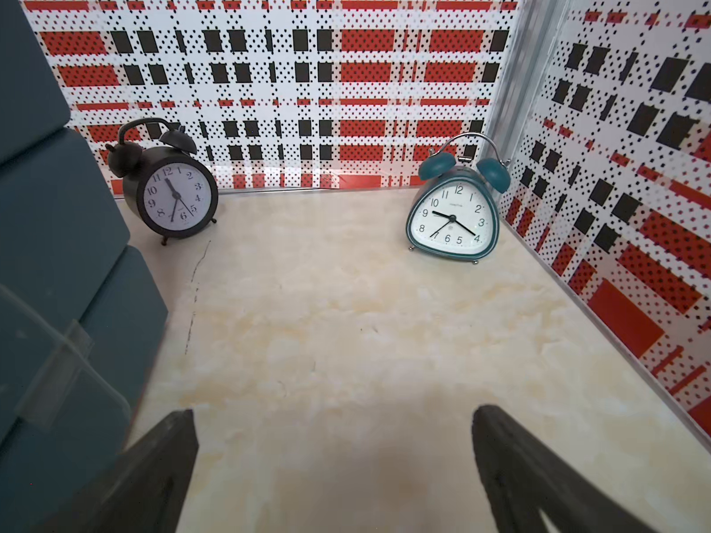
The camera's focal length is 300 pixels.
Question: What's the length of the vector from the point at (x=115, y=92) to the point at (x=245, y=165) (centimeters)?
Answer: 18.6 centimeters

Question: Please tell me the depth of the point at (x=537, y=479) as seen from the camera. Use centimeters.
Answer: 7.3 centimeters

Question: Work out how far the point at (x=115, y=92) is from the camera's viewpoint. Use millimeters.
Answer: 373 millimeters

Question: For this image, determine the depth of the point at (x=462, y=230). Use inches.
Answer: 11.9 inches

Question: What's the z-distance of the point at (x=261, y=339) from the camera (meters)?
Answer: 0.245 meters

